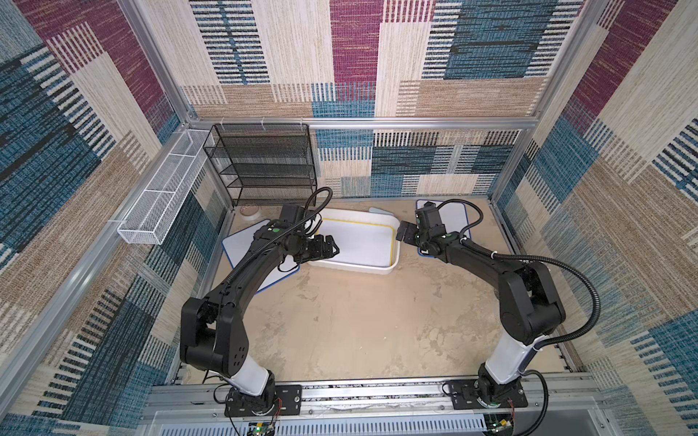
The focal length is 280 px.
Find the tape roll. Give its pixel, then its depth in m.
(250, 212), 1.185 m
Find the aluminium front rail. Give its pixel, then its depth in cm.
(414, 398), 76.6 cm
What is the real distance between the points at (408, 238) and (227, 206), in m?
0.844
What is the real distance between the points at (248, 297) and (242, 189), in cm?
77.3
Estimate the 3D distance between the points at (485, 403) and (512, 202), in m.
0.769
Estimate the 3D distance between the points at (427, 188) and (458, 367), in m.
0.730
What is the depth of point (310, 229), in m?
0.743
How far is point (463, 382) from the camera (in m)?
0.770
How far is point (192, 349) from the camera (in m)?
0.459
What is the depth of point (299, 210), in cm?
70.3
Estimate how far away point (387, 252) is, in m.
1.033
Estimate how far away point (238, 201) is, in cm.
112.7
